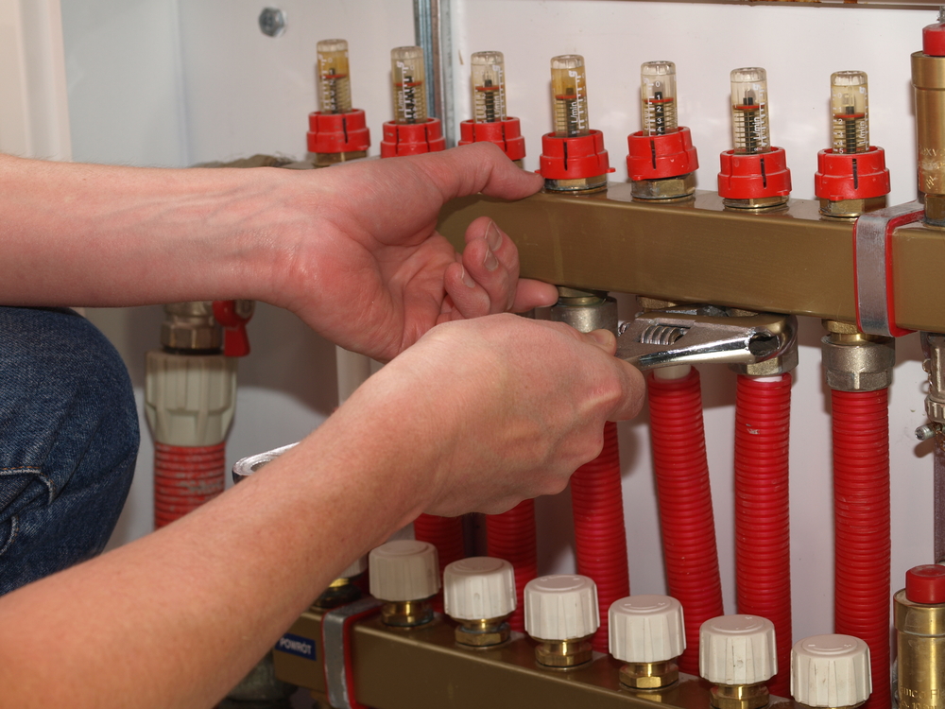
For my lab report, what is the width of the white valve cap at (646, 629)?
About 3.5 cm
i need the depth for the white valve cap at (646, 629)
About 79.1 cm
The red plastic cap at (754, 175) is how far from the camera?
About 76.3 cm
Straight-line distance, the red plastic cap at (754, 175) to the white valve cap at (646, 629)?
About 20.8 cm
